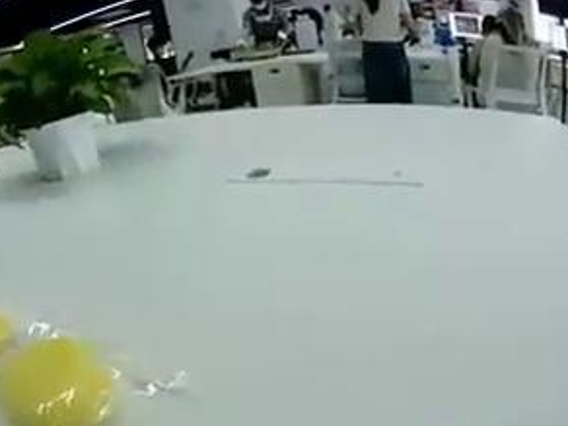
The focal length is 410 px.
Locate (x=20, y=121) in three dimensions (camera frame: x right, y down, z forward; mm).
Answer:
(-524, -208, 702)

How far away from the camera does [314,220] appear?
475 millimetres

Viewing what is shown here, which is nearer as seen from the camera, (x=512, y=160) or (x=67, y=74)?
(x=512, y=160)

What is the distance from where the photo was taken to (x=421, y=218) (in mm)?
459

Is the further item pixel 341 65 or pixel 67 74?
pixel 341 65

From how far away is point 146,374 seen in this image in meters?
0.268

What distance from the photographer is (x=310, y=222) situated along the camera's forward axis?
473 mm

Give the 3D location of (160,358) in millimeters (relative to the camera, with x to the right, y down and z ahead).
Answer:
(-90, 110, 284)

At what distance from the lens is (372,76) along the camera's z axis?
8.886 ft

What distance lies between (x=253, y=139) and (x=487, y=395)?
2.297ft

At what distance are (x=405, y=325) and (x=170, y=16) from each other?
6058mm

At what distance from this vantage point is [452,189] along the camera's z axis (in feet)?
1.739

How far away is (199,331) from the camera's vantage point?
311mm

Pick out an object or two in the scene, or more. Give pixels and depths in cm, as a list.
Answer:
- round block [53, 391]: 20.0 cm

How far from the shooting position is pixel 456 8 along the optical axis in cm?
283.0

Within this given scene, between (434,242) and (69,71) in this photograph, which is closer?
(434,242)

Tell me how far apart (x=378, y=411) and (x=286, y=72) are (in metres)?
3.166

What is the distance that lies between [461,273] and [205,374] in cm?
24.8
